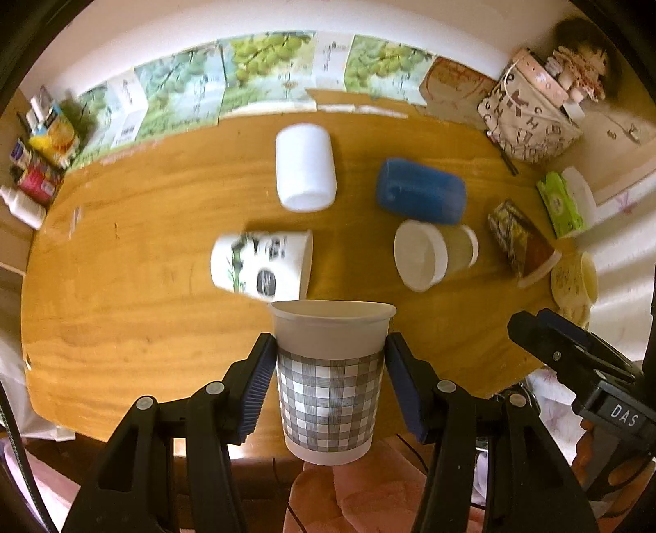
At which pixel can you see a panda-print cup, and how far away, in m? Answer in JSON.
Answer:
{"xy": [263, 267], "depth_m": 0.198}

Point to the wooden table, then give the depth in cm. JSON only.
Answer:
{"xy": [131, 312], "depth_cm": 22.4}

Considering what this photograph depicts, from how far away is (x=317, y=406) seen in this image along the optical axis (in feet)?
0.33

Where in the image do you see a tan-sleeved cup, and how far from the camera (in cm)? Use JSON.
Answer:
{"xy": [435, 256], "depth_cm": 21.7}

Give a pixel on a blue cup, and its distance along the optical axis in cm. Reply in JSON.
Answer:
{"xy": [421, 191], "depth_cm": 25.3}

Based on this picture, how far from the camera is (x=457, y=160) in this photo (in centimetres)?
34.4

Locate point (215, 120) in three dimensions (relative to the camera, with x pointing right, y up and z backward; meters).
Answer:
(-0.168, 0.230, -0.298)

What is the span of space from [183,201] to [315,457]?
297 mm

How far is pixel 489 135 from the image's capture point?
0.37 metres

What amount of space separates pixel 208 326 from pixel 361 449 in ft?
0.64

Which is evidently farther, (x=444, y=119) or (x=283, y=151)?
(x=444, y=119)

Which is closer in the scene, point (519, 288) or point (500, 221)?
point (500, 221)

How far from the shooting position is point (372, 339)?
4.02 inches

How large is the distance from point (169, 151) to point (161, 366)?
286 millimetres

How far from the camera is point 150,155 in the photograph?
0.891 ft

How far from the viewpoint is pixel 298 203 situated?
0.25 m

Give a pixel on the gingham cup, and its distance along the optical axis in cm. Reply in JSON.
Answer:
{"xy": [330, 379], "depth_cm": 9.7}

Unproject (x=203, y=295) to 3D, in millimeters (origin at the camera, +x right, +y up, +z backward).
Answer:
(-133, -22, -243)

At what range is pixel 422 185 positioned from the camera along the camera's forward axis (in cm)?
25.2

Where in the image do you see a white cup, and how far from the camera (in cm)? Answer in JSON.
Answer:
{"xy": [304, 168], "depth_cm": 23.8}

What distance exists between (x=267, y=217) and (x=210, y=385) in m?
0.22

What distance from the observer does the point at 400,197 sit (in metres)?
0.26

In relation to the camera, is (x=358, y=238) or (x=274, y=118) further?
(x=274, y=118)
